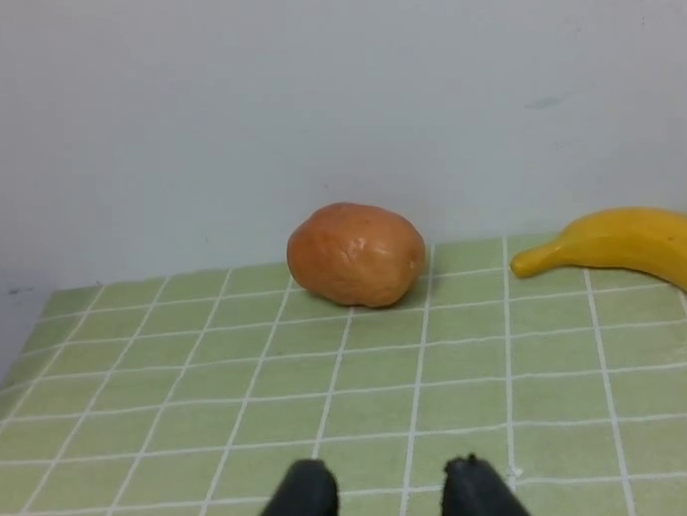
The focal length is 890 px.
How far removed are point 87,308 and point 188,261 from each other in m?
0.073

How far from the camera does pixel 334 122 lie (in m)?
0.557

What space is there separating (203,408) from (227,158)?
0.580ft

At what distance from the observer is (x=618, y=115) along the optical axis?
1.771 ft

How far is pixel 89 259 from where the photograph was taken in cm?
61.7

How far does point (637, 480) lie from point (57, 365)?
1.116ft

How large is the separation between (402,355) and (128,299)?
0.696 ft

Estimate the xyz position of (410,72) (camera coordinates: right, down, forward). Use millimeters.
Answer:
(40, -110, 538)

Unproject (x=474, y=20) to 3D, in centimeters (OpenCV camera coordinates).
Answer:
(7.5, -13.6, 52.0)

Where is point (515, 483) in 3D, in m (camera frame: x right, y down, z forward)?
(0.073, 0.096, 0.373)

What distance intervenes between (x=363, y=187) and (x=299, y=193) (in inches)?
1.63

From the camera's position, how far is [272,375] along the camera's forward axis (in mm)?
484

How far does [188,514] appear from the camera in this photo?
39.8cm

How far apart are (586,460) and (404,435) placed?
0.280 feet

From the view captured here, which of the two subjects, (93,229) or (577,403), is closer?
(577,403)

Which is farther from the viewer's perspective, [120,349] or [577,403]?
[120,349]

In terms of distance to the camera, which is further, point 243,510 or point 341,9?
point 341,9

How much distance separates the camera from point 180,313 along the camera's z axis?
565mm

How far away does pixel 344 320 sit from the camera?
1.701ft

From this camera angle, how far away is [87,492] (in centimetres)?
42.6

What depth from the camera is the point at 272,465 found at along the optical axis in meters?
0.416
